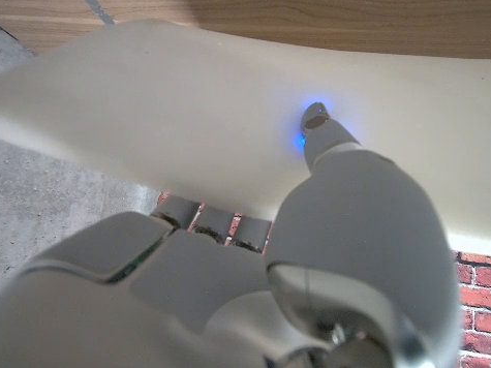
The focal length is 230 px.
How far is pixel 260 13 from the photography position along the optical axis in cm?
33.9

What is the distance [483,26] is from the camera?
0.999ft

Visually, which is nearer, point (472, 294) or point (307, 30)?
point (307, 30)

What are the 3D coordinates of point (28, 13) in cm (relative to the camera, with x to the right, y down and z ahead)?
(-34.6, -25.2, 40.8)

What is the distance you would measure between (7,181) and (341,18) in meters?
0.652

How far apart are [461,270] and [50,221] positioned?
1221 mm

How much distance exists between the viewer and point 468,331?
70.5 cm

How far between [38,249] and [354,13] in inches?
29.26

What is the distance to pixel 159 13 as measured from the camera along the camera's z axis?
0.367 m

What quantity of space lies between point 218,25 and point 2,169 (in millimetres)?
475

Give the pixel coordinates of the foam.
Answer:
(185,112)

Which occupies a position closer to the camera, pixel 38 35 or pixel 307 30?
pixel 307 30

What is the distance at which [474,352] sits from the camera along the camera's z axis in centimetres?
69.8

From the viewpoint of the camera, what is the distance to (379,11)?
0.308m

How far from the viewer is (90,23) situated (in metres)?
0.406

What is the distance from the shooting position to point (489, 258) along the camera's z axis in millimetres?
720

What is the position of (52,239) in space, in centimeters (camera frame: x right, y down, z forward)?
(-45.4, 12.2, 57.8)

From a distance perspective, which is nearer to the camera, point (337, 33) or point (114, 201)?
point (337, 33)
